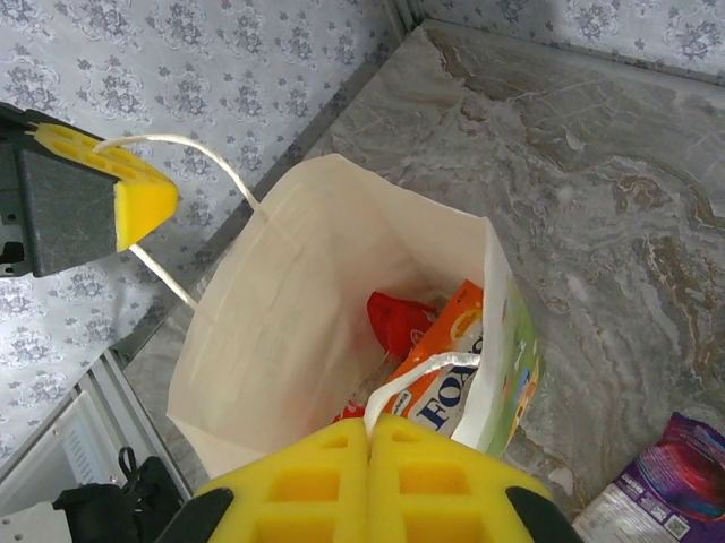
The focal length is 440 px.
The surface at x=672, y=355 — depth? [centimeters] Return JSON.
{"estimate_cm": 38.3}

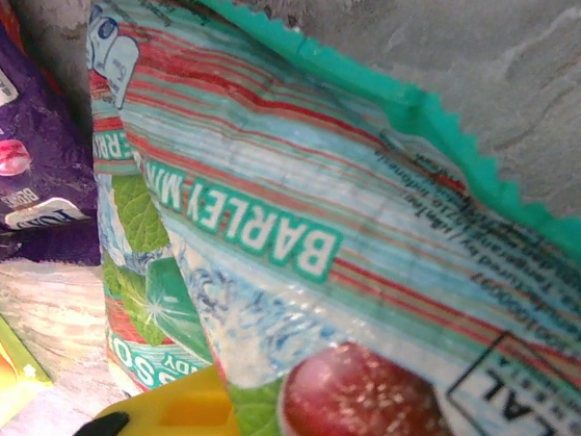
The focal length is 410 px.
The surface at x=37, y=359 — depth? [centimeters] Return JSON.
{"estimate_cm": 27.0}

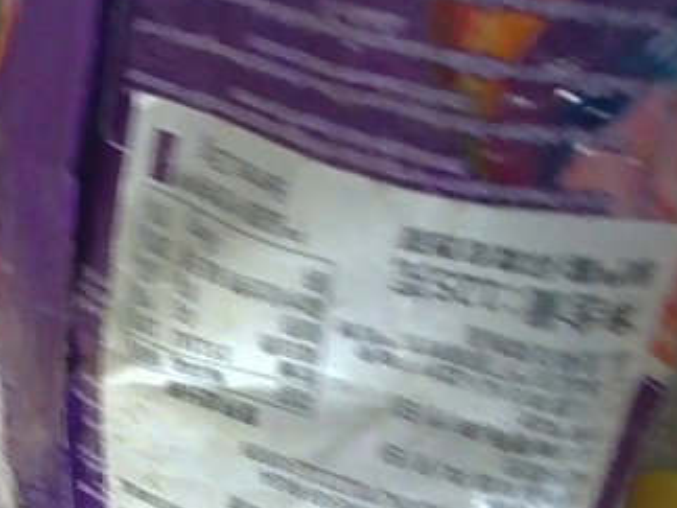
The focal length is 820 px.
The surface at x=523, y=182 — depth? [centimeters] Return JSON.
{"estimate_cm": 6.1}

